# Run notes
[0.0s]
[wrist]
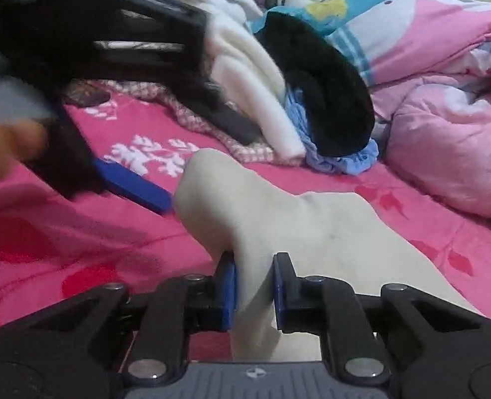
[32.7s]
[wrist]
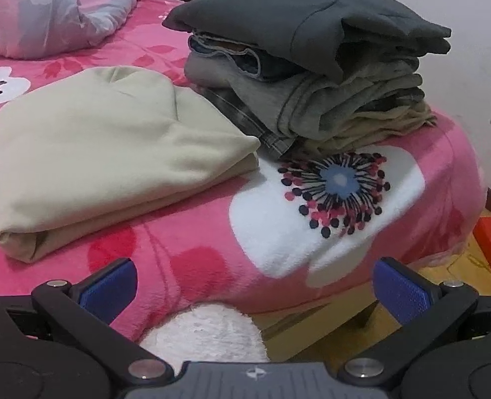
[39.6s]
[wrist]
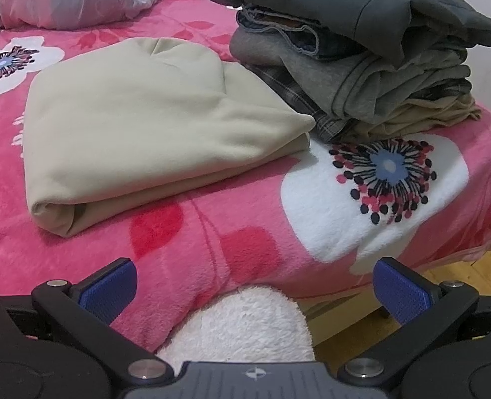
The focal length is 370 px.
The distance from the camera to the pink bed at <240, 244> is 11.0 in.
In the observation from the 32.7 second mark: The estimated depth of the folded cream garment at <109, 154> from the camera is 12.5 in.
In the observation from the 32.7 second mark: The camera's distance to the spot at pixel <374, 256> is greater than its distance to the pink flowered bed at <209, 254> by 3.9 in.
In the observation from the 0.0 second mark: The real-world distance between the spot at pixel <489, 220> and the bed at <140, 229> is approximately 25.6 in.
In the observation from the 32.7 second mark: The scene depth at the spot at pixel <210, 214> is 12.9 in.
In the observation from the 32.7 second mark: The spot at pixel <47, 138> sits 12.4 in from the camera.
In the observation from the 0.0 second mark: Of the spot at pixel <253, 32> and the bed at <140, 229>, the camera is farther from the spot at pixel <253, 32>.
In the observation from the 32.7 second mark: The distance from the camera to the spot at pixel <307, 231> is 13.5 in.
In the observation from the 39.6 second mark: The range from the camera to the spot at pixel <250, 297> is 10.7 in.
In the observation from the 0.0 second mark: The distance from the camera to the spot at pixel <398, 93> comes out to 27.4 in.
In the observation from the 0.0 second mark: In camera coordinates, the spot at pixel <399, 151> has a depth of 26.5 in.
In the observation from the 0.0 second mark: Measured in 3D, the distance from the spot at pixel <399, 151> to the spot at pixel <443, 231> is 8.5 in.
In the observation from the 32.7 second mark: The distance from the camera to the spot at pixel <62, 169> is 11.5 in.
